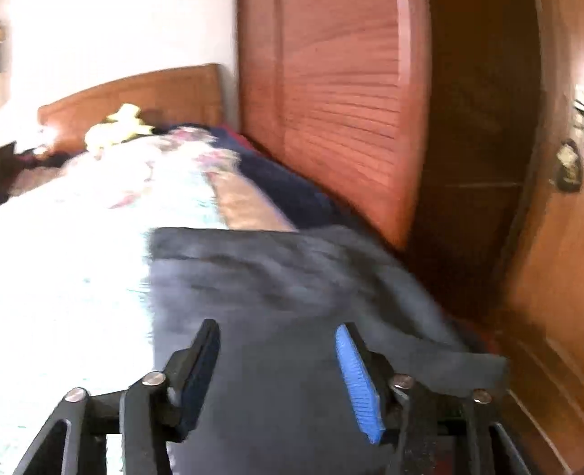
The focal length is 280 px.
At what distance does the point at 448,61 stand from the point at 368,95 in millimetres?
192

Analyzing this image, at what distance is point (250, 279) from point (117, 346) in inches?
8.67

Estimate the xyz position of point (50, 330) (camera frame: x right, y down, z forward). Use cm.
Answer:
(-38.6, 14.3, 30.2)

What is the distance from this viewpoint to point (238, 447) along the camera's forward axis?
12.7cm

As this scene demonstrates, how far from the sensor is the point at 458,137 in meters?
0.41

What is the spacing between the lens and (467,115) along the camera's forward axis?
0.39 metres

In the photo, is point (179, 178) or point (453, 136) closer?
point (453, 136)

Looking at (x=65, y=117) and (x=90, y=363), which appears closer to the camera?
(x=90, y=363)

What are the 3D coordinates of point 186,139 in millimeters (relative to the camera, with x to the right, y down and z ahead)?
(-607, -578, 1474)

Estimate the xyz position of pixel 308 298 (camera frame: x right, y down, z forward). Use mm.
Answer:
(14, 50, 226)

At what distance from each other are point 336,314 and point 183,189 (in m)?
0.60

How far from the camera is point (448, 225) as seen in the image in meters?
0.51

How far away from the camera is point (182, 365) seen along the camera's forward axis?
0.258 ft

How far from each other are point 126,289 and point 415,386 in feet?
1.48

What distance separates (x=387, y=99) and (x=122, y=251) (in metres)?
0.59

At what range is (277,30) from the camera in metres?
0.82

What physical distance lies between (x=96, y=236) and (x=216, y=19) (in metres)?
1.88

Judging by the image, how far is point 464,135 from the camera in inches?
16.21

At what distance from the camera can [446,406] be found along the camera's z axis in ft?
0.21

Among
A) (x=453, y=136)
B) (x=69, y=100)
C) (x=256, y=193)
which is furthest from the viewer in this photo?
(x=69, y=100)

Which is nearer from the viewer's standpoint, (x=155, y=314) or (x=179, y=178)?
(x=155, y=314)

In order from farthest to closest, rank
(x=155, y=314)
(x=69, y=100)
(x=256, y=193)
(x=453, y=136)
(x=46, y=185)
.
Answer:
(x=69, y=100), (x=46, y=185), (x=256, y=193), (x=453, y=136), (x=155, y=314)

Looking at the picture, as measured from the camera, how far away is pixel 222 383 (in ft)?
0.53
